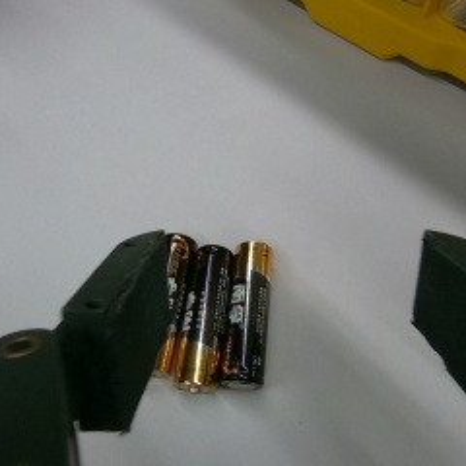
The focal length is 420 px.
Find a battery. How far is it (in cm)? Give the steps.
Pixel: (245, 319)
Opposite edges: (241, 389), (250, 242)
Apparent span = sqrt((250 - 241)^2 + (389 - 242)^2) = 147 px
True span ≈ 5.0 cm
Distance = focal length * true span / apparent span = 420 * 5.0 / 147 = 14.3 cm
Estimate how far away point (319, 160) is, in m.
0.183
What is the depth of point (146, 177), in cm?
18.1
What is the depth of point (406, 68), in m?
0.211
